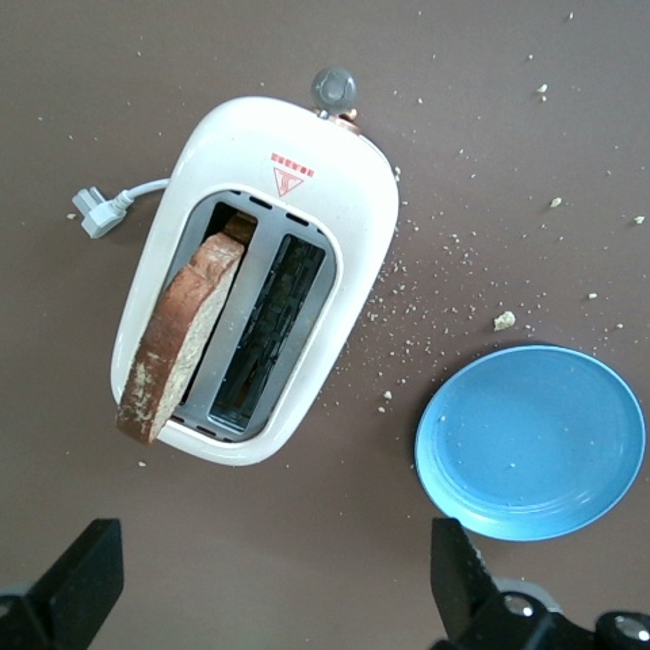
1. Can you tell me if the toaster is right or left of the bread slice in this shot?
Right.
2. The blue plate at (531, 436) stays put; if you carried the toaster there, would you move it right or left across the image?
Right.
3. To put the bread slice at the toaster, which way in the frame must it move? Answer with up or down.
Up.
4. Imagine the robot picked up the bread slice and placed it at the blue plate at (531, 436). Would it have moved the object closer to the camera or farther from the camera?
Farther.
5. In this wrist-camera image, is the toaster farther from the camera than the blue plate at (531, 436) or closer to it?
Closer.
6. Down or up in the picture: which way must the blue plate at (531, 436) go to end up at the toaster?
Up.
